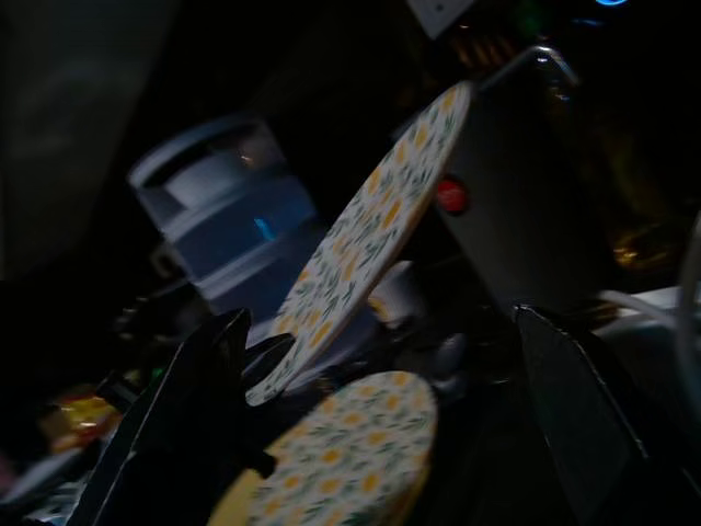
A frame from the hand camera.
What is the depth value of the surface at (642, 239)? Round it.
Roughly 42 centimetres.

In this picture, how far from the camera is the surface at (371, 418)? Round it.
Roughly 35 centimetres.

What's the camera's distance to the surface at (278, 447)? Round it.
Roughly 39 centimetres.

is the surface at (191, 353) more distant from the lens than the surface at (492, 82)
No.

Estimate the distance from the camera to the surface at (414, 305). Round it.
Roughly 63 centimetres.

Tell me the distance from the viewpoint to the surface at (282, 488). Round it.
Roughly 35 centimetres.

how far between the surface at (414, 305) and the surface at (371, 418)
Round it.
Roughly 30 centimetres.

